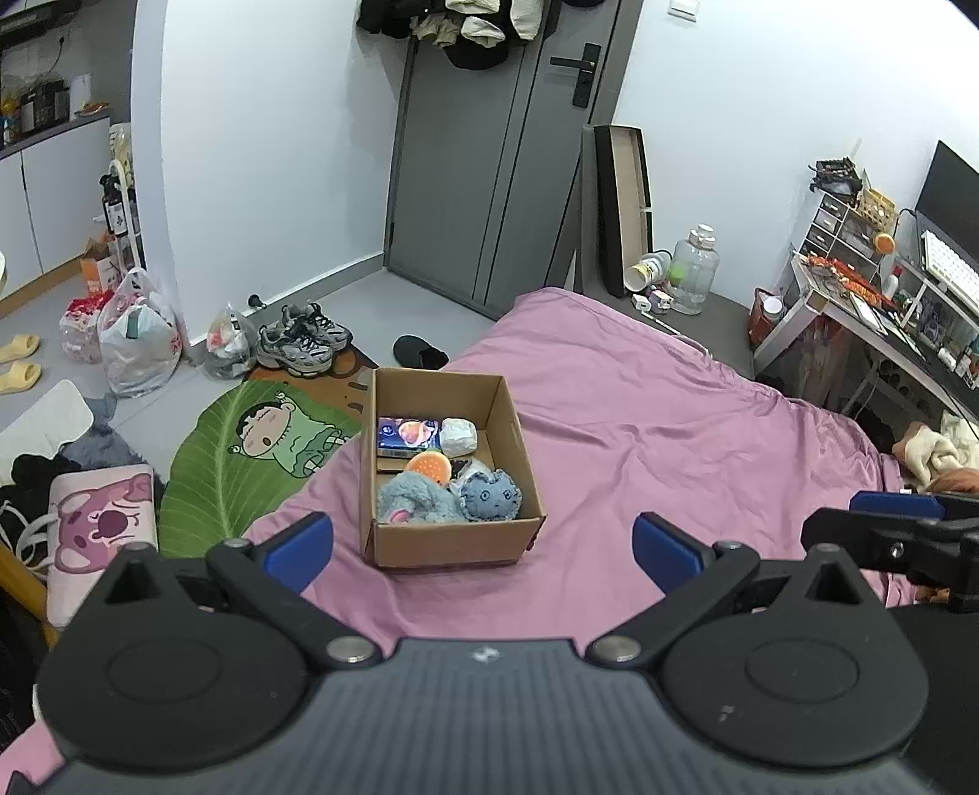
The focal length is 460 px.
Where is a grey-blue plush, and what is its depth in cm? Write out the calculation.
Pixel: (413, 499)
Edge pixels: (377, 498), (455, 496)
Apparent size = sqrt((455 - 377)**2 + (498 - 496)**2) = 78 px
Real size ~ 7.5 cm
Depth = focal length * real size / apparent size = 460 * 7.5 / 78 = 44.2 cm
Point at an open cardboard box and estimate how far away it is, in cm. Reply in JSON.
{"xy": [453, 545], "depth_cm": 40.4}
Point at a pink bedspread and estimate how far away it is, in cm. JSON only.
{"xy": [643, 428], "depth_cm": 63.8}
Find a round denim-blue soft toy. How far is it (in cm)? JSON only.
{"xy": [493, 496], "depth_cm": 43.3}
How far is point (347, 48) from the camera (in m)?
1.059
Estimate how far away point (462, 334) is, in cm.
159.9
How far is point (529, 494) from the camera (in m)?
0.442
